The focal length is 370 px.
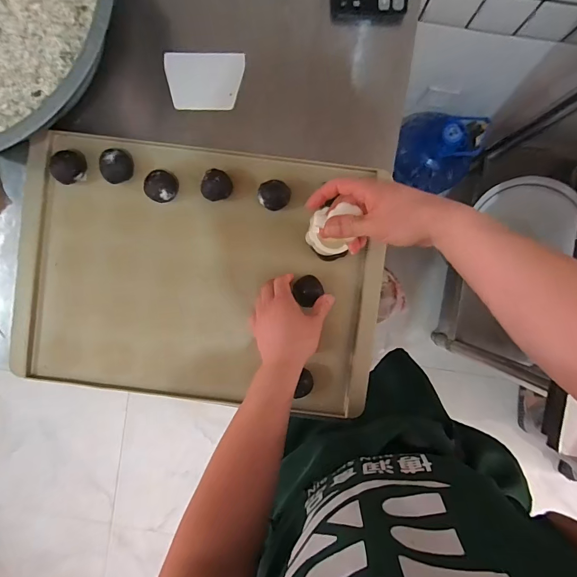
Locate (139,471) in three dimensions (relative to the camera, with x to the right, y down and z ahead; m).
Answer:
(-0.584, 0.719, 1.427)

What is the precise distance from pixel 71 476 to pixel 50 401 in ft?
1.19

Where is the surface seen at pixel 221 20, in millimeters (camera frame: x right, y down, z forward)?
(-126, -498, 697)

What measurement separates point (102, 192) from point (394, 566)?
584 mm

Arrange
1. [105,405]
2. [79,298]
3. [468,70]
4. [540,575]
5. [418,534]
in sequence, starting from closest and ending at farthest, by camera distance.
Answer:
[540,575], [418,534], [79,298], [468,70], [105,405]

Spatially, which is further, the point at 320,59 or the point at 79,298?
the point at 320,59

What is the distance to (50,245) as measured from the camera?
57.4 centimetres

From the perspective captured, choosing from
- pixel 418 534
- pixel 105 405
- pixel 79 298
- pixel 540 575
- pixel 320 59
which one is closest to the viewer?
pixel 540 575

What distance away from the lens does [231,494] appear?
35.5 cm

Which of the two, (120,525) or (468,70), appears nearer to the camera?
(468,70)

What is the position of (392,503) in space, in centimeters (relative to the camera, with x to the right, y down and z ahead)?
(8.6, 17.8, 30.1)

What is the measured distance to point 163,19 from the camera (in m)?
0.68

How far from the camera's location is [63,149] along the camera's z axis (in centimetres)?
56.4

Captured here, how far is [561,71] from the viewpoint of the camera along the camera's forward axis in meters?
0.92

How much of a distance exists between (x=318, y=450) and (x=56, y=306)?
461 millimetres

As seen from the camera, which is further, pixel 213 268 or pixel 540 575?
pixel 213 268

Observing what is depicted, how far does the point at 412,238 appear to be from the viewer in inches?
15.19

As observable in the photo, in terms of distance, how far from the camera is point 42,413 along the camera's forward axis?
1298 mm

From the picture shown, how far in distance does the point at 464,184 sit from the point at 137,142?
1.08 meters

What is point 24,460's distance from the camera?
1.38 m

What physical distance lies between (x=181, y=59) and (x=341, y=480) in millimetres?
628

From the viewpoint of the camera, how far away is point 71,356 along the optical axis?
576mm

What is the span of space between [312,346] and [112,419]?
3.889ft
